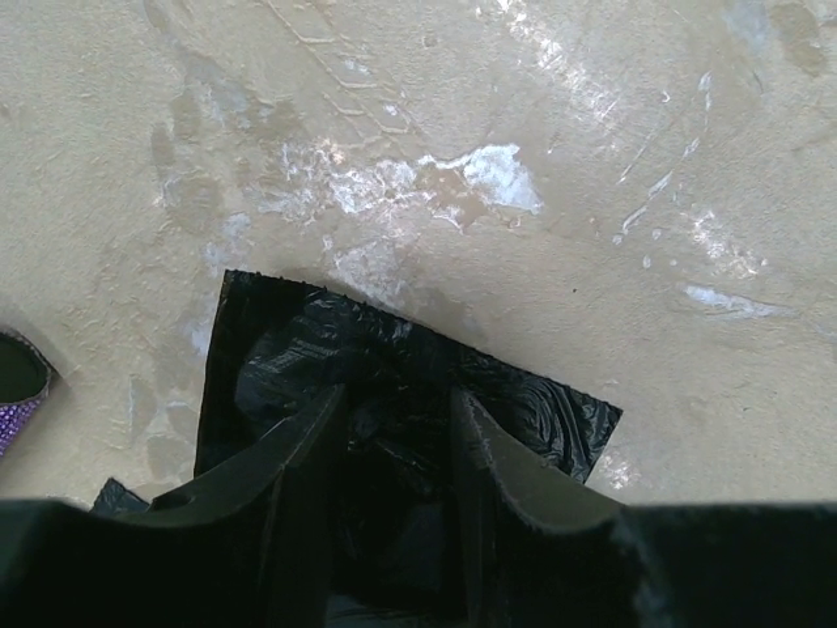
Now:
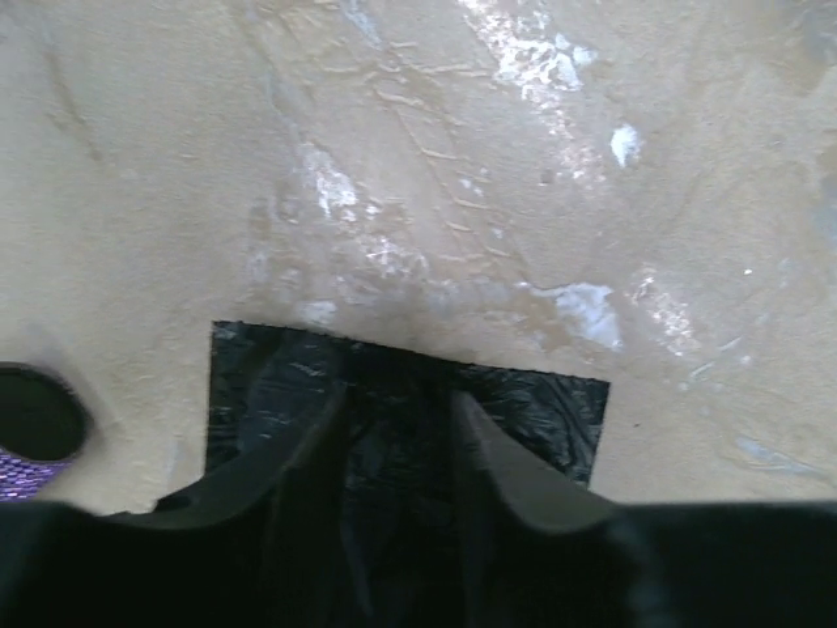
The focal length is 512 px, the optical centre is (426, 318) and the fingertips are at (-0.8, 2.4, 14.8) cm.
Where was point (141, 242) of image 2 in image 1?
[63, 190]
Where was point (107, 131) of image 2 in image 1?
[10, 86]
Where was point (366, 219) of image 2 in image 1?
[261, 122]
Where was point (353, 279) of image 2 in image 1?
[260, 187]
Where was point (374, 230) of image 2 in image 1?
[271, 133]
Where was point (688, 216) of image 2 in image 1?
[587, 49]
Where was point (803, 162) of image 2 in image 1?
out of view
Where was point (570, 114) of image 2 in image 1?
out of view
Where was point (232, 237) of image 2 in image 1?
[141, 168]
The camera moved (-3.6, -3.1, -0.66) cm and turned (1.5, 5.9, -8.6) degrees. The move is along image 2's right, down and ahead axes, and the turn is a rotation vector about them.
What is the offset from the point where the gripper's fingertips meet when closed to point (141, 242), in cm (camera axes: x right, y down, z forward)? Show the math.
Match in image 1: (63, 190)
Lens distortion: small
With the camera's turn undone = (63, 190) rotated by (-1.5, -5.9, 8.6) degrees = (6, 134)
Shift in x = 6 - 141 = -135 px
Pixels from centre = 6 - 426 = -420 px
Depth = (focal length · move right - pixels from centre · move ahead) / shift = (512 · (-3.6) - (-420) · (-0.66)) / (-135) = (-1843.2 - 277.2) / (-135) = -2120.4 / (-135) = 15.7 cm
Right of the camera = (x - centre x) · depth / focal length = (141 - 426) · 15.7 / 512 = -8.7 cm
Down from the camera = (y - centre y) · depth / focal length = (242 - 318) · 15.7 / 512 = -2.3 cm
Offset = (right, down, depth) - fingertips = (-8.7, -2.3, 15.7) - (-0.8, 2.4, 14.8) = (-7.9, -4.7, 0.9) cm
Between the fingers? no
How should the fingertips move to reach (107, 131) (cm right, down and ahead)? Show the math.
Match in image 1: (10, 86)
Lens distortion: small
With the camera's turn undone = (10, 86) rotated by (-1.5, -5.9, 8.6) degrees = (-35, 14)
Shift in x = -35 - 107 = -142 px
Pixels from centre = -35 - 426 = -461 px
Depth = (focal length · move right - pixels from centre · move ahead) / shift = (512 · (-3.6) - (-461) · (-0.66)) / (-142) = (-1843.2 - 304.26) / (-142) = -2147.46 / (-142) = 15.1 cm
Right of the camera ≈ -9.6 cm
Down from the camera ≈ -5.6 cm
Offset = (right, down, depth) - fingertips = (-9.6, -5.6, 15.1) - (-0.8, 2.4, 14.8) = (-8.8, -8.0, 0.3) cm
Between the fingers? no
